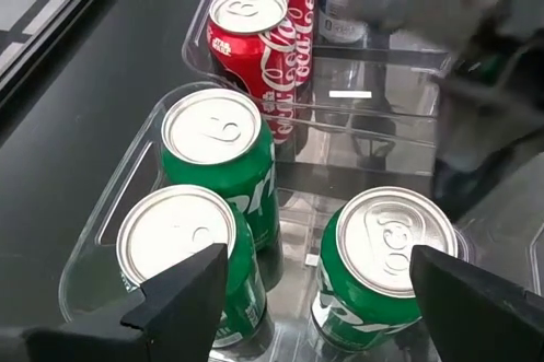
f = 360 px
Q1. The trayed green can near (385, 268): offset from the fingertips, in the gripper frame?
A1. Right by 3.1cm, down by 2.3cm, forward by 3.4cm

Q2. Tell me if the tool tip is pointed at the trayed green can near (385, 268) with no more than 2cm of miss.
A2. Nope

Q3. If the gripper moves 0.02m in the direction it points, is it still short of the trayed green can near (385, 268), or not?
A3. Yep

